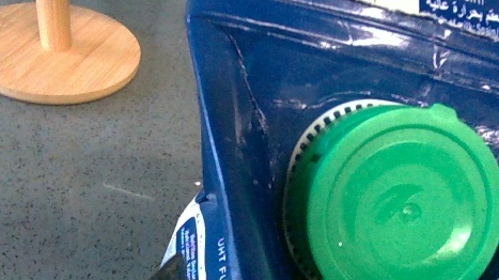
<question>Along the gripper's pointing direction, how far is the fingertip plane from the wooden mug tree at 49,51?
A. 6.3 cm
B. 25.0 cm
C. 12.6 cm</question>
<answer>B. 25.0 cm</answer>
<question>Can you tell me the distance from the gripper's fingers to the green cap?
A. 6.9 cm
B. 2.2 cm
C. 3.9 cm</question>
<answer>C. 3.9 cm</answer>
